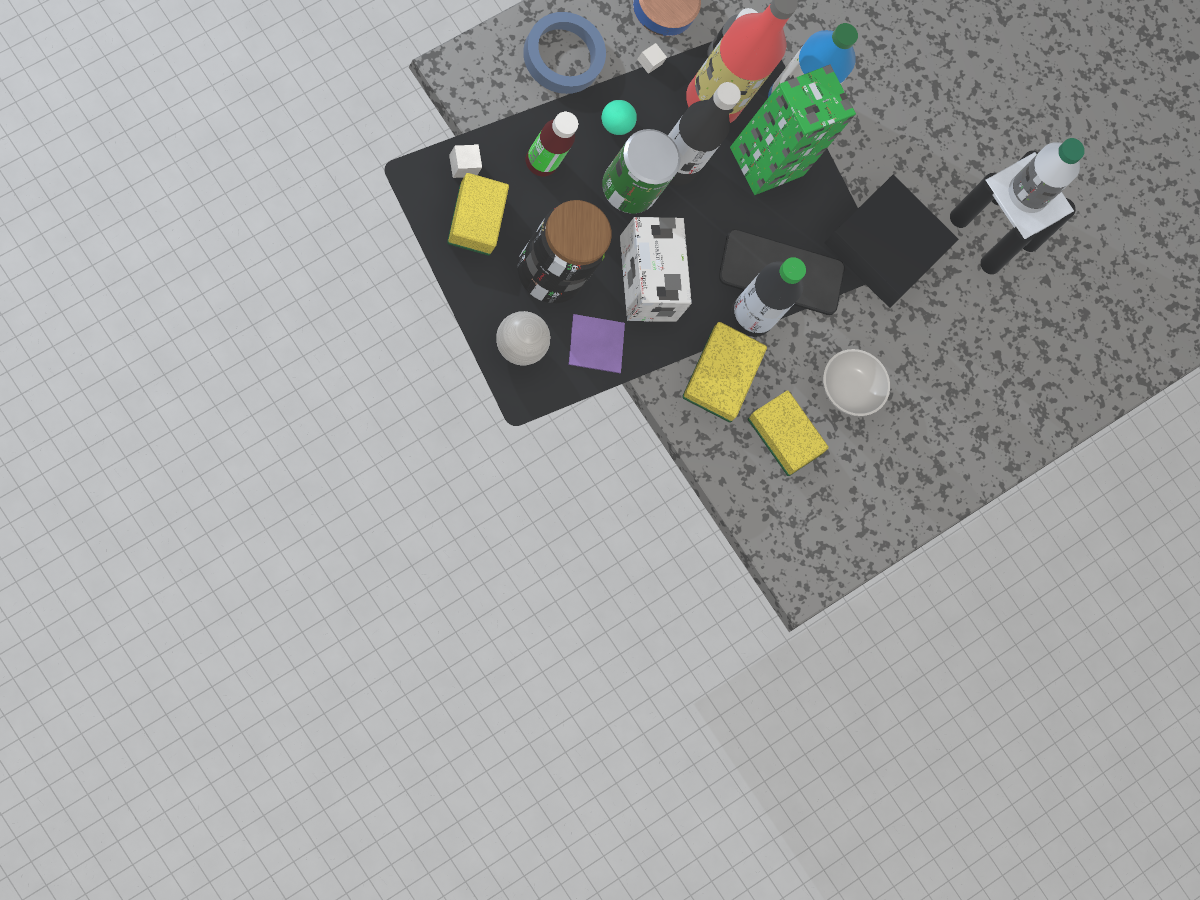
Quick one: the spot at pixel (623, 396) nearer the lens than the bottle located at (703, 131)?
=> No.
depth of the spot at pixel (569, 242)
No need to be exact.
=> Approximately 4.3 m.
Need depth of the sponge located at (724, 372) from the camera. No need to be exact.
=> That's 4.4 m.
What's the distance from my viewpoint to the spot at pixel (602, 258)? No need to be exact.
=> The spot at pixel (602, 258) sits about 4.3 m away.
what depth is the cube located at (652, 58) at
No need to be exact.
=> It's 4.5 m away.
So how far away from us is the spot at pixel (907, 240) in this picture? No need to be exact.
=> The camera is 4.5 m from the spot at pixel (907, 240).
